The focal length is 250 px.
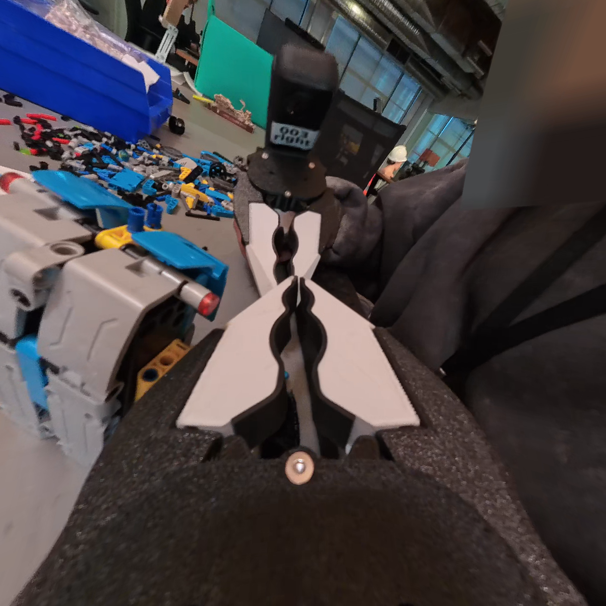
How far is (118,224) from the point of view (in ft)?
0.31

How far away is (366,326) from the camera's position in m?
0.10

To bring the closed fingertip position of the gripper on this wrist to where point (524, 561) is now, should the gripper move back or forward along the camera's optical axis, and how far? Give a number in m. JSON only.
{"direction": "back", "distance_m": 0.110}

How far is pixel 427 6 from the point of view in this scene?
3.74 metres

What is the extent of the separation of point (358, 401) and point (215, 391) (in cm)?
4.0

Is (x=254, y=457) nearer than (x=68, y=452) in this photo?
Yes

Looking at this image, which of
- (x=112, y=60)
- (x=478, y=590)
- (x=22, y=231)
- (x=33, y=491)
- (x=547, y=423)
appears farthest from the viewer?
(x=112, y=60)

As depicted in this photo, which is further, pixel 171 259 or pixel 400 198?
pixel 400 198

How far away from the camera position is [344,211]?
1.125ft

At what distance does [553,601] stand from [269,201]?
23.7cm

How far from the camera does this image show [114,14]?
4151 mm

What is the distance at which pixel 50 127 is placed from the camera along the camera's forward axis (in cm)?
32.8

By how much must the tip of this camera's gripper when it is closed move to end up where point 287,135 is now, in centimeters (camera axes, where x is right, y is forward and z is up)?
(-1.3, 6.3, 12.7)

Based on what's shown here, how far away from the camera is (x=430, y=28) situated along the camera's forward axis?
155.38 inches

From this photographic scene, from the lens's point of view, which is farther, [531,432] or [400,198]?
[400,198]

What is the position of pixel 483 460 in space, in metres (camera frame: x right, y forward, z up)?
(0.040, 0.056, -0.035)

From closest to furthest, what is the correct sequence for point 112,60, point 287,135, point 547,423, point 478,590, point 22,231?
point 478,590
point 22,231
point 547,423
point 287,135
point 112,60

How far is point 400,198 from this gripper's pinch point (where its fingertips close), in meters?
0.30

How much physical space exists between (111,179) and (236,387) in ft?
1.14

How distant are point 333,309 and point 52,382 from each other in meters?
0.10

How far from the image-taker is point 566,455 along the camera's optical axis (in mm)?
157

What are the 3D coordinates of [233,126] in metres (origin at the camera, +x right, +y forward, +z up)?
(-0.260, 0.947, 0.658)

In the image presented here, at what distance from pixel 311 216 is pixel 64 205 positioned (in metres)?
0.17

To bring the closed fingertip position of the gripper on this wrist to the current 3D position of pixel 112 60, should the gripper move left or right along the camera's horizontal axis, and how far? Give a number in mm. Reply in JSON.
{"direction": "left", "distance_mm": 252}

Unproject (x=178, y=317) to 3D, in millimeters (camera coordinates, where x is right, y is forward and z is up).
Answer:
(-46, 94, -5)

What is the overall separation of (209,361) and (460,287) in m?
0.26

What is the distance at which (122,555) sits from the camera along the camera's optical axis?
0.133 feet
